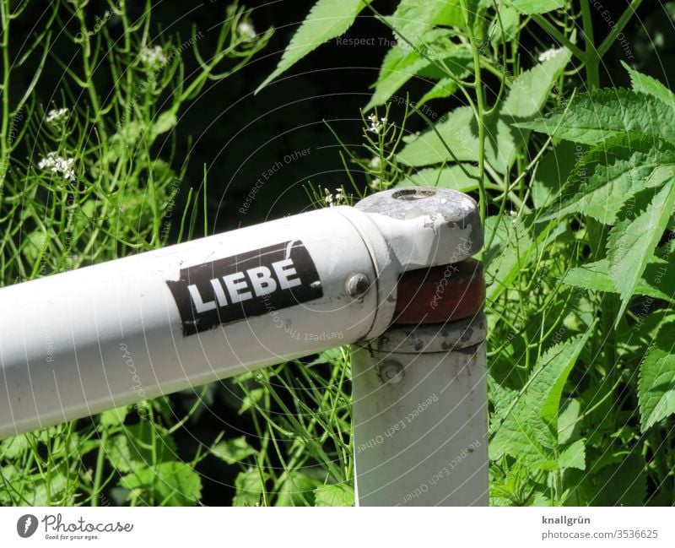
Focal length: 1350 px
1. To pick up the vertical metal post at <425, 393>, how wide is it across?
7.5 cm
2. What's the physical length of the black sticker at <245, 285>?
7.4 cm
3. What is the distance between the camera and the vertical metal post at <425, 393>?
75.0 cm
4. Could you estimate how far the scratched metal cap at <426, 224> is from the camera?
72.3 cm
